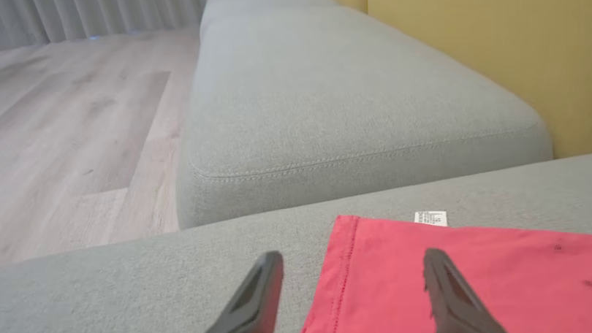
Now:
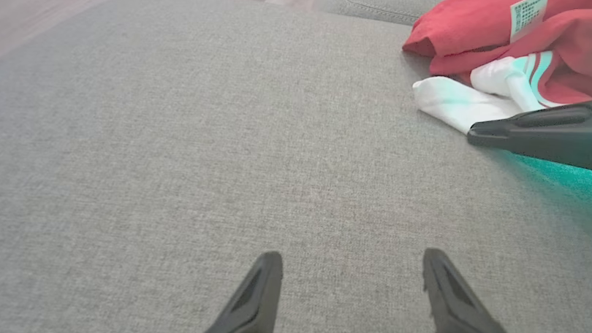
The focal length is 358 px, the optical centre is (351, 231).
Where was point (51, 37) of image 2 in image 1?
out of view
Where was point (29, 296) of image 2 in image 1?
out of view
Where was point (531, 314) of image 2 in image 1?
out of view
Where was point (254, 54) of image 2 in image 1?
out of view
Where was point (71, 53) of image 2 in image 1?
out of view
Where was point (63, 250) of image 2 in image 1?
out of view
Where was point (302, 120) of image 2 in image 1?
out of view
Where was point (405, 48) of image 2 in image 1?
out of view
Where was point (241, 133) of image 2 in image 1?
out of view
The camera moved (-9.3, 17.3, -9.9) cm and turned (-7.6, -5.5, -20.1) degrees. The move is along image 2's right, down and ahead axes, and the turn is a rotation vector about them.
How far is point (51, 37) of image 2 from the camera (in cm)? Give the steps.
Same point in image 1: out of view, so can't triangulate
Depth: about 26.7 cm
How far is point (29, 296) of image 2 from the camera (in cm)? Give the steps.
Same point in image 1: out of view, so can't triangulate
Depth: about 13.6 cm
